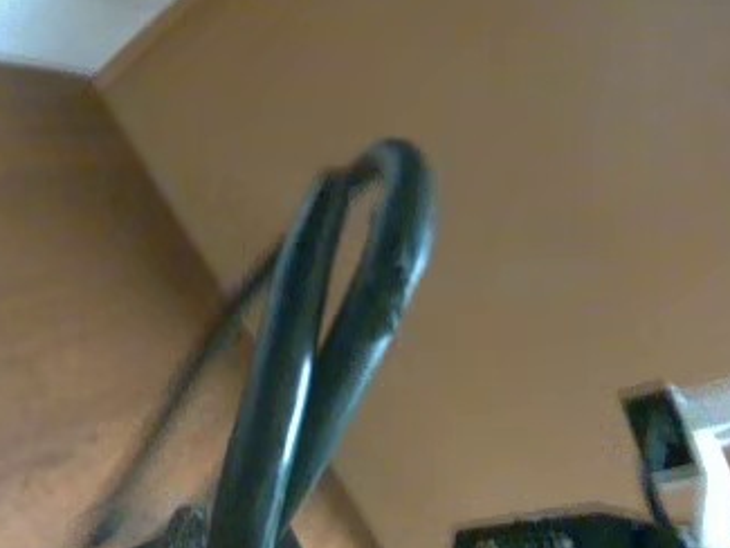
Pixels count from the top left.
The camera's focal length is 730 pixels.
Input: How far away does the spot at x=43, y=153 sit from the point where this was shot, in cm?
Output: 74.7 centimetres
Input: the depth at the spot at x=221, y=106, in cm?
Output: 93.0 centimetres
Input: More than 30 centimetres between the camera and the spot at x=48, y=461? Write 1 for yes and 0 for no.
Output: 1
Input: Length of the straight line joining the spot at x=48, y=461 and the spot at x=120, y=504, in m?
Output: 0.077 metres
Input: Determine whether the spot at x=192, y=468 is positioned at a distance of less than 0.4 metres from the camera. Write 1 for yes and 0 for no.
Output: 0
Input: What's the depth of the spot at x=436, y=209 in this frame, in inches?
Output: 34.8 inches
